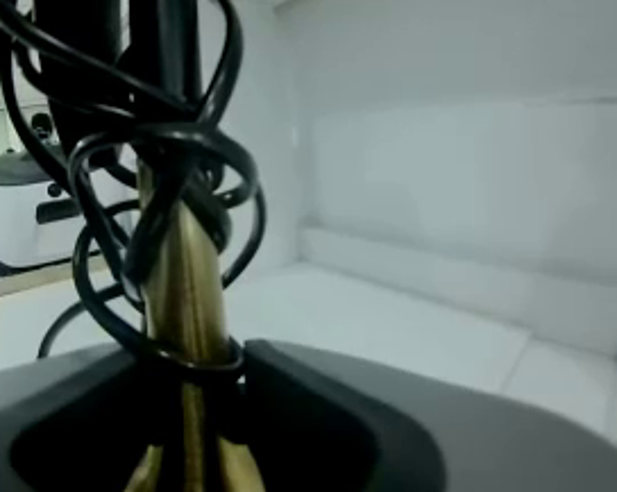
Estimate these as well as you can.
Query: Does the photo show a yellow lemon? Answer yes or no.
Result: No.
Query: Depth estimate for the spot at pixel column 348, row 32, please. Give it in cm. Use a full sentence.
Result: The spot at pixel column 348, row 32 appears at a camera distance of 48.6 cm.
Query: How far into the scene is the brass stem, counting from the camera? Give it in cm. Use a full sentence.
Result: Seen from the camera, the brass stem lies at a depth of 9.1 cm.
